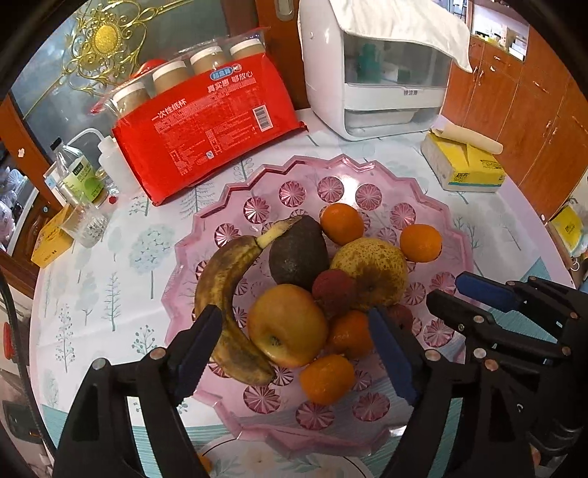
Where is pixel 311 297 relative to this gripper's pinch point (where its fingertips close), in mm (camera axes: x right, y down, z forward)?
(14, 1, 32)

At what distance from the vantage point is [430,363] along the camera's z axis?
0.213 ft

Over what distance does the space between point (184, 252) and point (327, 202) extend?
0.159m

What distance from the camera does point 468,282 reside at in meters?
0.133

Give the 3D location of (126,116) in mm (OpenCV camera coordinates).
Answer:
(-229, -183, 207)

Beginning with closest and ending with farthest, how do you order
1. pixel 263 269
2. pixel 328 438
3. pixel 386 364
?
pixel 386 364
pixel 328 438
pixel 263 269

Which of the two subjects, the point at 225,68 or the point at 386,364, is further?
the point at 225,68

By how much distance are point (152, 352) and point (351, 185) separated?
233 mm

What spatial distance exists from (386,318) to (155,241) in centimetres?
31.4

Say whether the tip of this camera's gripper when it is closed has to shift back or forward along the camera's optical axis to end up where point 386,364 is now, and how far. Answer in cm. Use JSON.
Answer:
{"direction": "back", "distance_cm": 4.7}

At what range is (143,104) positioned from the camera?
21.1 cm

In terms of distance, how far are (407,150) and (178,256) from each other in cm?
38.3

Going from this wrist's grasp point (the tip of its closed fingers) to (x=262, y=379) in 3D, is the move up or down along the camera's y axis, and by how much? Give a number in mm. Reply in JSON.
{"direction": "down", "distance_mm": 55}

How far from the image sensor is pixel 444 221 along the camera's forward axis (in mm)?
184

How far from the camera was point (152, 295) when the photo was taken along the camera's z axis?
245mm

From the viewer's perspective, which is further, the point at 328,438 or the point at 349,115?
the point at 349,115

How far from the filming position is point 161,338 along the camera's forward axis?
216mm

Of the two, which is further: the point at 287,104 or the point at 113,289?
the point at 287,104

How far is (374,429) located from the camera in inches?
4.29

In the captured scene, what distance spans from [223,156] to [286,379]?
1.002 feet

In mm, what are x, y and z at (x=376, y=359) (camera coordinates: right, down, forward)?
(73, 96, 171)

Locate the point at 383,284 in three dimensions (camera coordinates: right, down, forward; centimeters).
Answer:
(7.2, 2.8, 17.0)

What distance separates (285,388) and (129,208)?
0.398m

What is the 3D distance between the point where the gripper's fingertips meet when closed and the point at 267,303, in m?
0.031

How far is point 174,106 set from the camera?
23.6cm

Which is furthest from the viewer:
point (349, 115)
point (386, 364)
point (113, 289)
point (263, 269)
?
point (349, 115)

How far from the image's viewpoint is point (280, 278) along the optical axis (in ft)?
0.642
